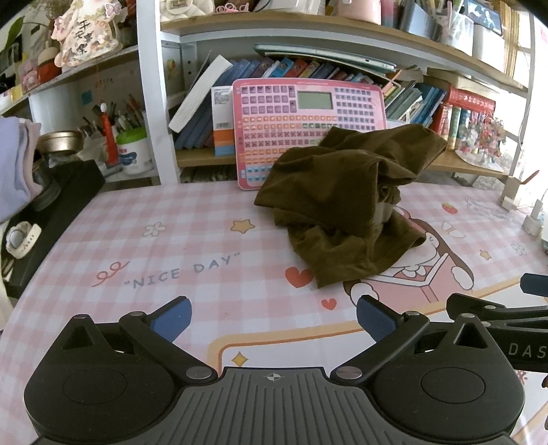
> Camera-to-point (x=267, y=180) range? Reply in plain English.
Around 405 mm.
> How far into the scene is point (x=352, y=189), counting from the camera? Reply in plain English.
The camera is 271 mm from point (x=352, y=189).
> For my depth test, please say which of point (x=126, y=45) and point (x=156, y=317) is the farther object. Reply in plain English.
Farther: point (x=126, y=45)
